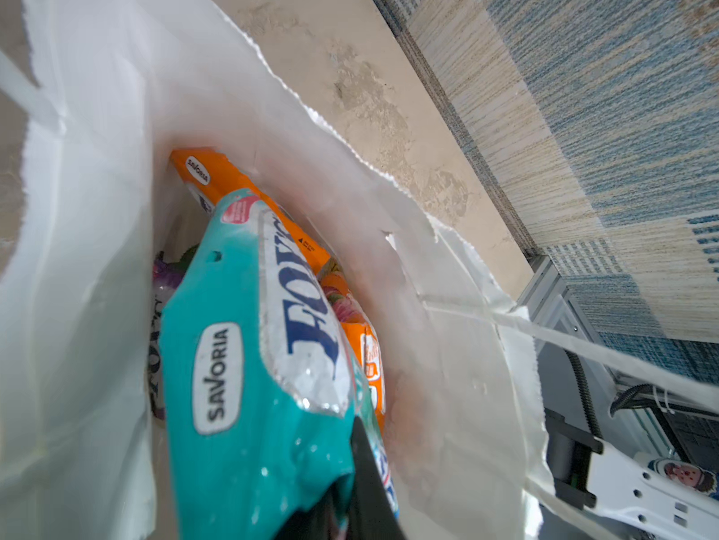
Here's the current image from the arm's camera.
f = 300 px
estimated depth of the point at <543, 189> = 0.510 m.
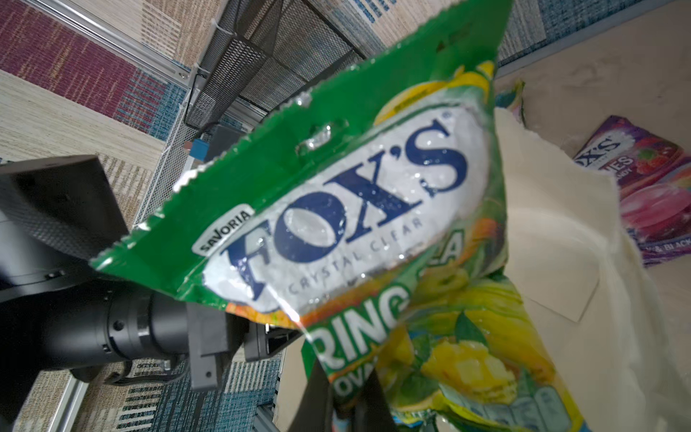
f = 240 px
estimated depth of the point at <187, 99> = 0.583 m.
